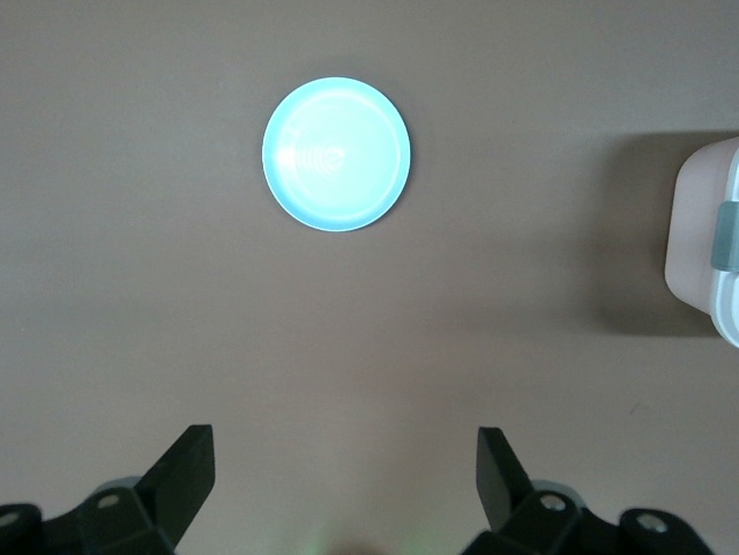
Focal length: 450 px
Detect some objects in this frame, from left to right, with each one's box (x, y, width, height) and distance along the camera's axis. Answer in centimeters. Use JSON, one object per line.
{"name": "light blue plate", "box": [262, 77, 149, 154], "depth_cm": 56.4}
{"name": "white plastic container", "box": [665, 138, 74, 209], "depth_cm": 47.2}

